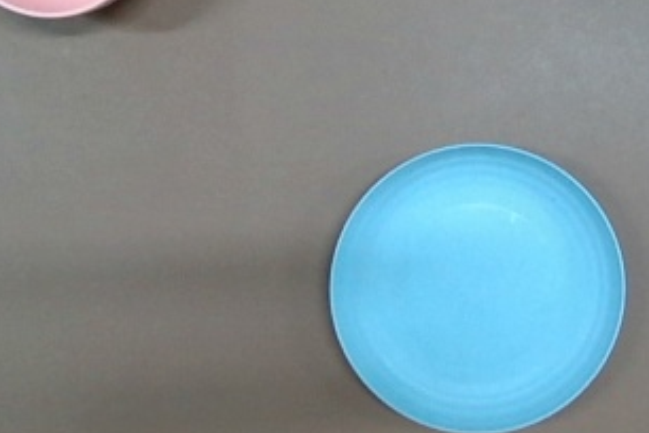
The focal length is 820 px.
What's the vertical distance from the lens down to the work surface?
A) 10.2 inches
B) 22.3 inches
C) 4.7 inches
B

